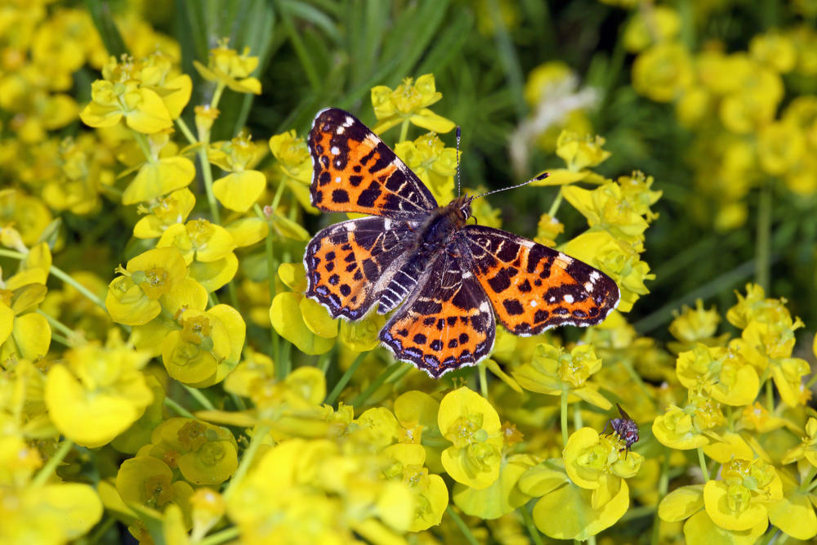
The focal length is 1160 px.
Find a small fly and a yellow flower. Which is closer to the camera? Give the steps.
Small fly: pixel (623, 429), depth ≈ 12.8 cm
Yellow flower: pixel (97, 392), depth ≈ 10.6 cm
Compare the depths: 10.6 < 12.8
Closer to the camera: yellow flower
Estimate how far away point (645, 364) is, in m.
0.150
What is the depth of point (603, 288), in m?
0.128
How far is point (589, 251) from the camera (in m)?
0.138
